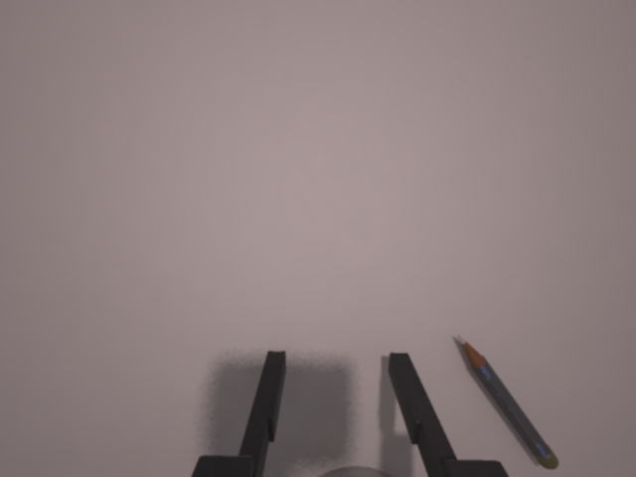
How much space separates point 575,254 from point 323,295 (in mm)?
172

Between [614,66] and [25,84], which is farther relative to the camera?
[614,66]

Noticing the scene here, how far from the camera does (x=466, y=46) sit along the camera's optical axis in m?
0.160

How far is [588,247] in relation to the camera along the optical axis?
0.164 metres

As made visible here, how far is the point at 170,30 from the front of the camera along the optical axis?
0.134 metres

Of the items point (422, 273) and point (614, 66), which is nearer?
point (422, 273)

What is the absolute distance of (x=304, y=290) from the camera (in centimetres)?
13.6

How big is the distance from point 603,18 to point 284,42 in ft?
0.769

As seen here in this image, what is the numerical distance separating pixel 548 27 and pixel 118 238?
0.999ft

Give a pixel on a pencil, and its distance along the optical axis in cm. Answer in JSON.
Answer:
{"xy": [510, 407], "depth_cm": 13.9}

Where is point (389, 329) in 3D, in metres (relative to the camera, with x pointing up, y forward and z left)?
(-0.053, 0.142, -0.041)

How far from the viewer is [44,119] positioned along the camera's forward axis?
0.123 meters

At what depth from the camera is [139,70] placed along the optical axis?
0.131 metres

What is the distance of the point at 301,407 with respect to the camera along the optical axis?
0.132 meters

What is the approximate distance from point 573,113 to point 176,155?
260 mm

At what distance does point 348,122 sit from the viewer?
145 mm

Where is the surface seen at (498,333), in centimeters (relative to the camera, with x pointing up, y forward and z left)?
(-5.9, 15.1, -11.2)
